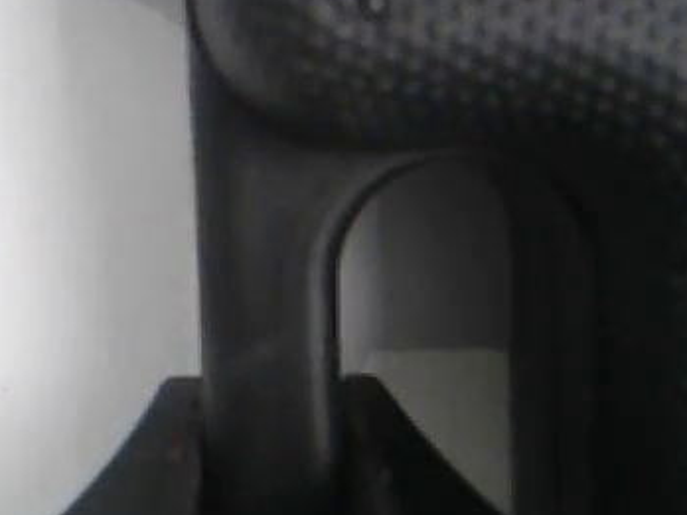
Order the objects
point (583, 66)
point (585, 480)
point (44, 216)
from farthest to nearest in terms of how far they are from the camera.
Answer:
point (44, 216), point (585, 480), point (583, 66)

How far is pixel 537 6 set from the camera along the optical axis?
2.96 inches

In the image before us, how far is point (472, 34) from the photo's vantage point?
0.247 feet

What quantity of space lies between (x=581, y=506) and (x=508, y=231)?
4.2cm

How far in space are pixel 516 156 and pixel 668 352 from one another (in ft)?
0.068

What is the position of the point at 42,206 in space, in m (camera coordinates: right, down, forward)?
(-0.040, -0.007, 0.126)

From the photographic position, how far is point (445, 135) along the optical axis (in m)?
0.081

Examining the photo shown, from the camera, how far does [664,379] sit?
0.282 feet

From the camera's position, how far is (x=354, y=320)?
0.440 feet

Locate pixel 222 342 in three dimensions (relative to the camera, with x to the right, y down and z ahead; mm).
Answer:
(-12, 8, 95)

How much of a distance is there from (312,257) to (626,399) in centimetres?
3.1

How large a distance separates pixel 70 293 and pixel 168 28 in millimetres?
38

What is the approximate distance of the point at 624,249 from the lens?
8.6 cm

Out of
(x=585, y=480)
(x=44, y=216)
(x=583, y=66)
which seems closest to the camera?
(x=583, y=66)

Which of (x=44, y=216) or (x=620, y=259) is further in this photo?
(x=44, y=216)

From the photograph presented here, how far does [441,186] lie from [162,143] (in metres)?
0.038

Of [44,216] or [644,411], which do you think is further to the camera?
[44,216]

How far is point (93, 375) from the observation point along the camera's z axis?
130mm

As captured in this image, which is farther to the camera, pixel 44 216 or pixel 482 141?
pixel 44 216

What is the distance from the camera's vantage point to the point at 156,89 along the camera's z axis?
126 mm

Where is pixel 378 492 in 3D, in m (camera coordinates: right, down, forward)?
(0.003, 0.021, 0.089)

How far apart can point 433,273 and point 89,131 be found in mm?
50

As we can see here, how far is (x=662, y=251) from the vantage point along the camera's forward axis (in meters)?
0.083
